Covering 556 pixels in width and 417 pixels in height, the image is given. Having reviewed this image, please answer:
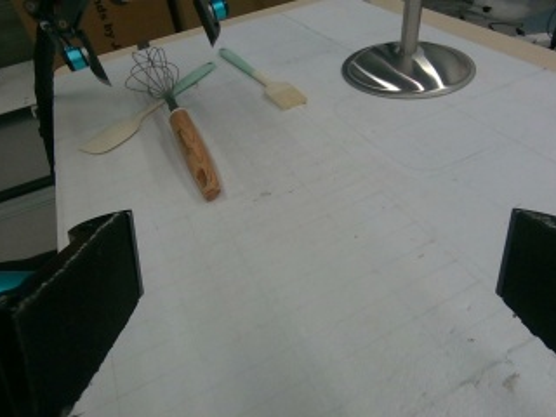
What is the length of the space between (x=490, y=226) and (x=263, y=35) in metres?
0.445

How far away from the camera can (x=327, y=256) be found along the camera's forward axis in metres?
0.253

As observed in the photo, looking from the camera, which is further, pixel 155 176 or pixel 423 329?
pixel 155 176

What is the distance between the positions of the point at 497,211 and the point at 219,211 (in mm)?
203

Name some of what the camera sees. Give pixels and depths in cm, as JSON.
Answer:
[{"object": "pastry brush", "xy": [268, 80], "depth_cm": 44.5}, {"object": "whisk", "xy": [193, 152], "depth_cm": 32.6}, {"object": "green handle", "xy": [197, 77], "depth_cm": 47.6}]

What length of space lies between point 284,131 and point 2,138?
1836 mm

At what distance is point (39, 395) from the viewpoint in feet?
0.182

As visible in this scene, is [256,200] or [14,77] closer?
[256,200]

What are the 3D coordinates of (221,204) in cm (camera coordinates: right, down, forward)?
(-4.5, -0.3, 30.3)

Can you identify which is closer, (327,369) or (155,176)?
(327,369)

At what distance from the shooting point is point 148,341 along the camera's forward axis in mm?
223

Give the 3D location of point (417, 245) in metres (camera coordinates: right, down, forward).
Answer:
(0.093, 0.025, 0.251)

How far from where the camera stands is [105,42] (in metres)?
1.675

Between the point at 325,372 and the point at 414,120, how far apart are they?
254mm

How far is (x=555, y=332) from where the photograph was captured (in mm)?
75

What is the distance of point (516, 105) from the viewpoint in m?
0.357

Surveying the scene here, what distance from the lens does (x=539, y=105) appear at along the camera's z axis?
353mm

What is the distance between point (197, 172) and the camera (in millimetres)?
313
